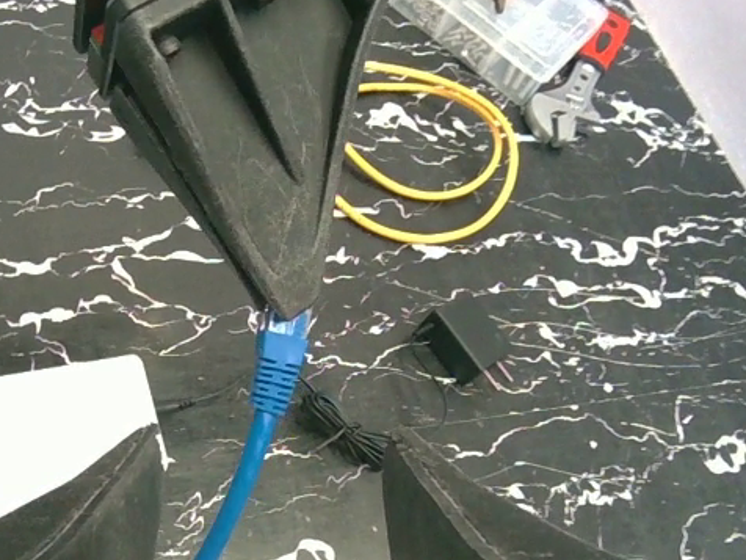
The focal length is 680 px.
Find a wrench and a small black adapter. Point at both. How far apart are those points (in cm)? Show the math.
Wrench: pixel (558, 107), depth ≈ 56.9 cm
Small black adapter: pixel (456, 331), depth ≈ 42.3 cm
Gap across the image ≈ 23.0 cm
Depth gap = 56.9 − 42.3 = 14.6 cm
Straight-line distance = √(gap across the image² + depth gap²) = √(23.0² + 14.6²) = 27.2 cm
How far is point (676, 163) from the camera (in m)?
0.605
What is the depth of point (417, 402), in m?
0.422
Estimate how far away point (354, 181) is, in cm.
48.9
